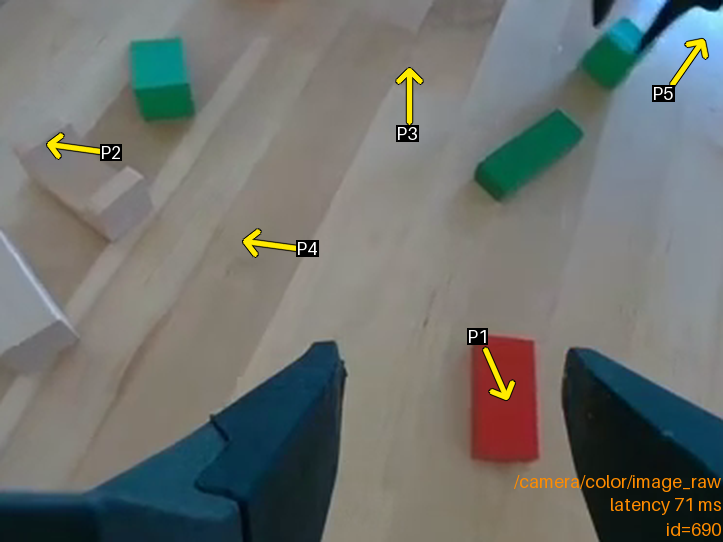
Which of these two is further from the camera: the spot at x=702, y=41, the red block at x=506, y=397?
the spot at x=702, y=41
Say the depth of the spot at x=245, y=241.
~34.9 centimeters
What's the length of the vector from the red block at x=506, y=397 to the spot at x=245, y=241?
~16.2 centimeters
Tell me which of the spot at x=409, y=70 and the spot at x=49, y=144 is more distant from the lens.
the spot at x=409, y=70
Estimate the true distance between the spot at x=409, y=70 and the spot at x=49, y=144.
~22.3 centimeters
